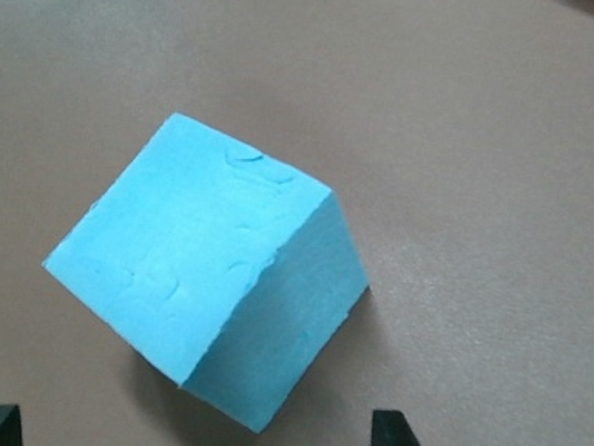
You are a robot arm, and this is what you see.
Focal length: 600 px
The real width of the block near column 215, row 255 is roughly 0.082 metres.
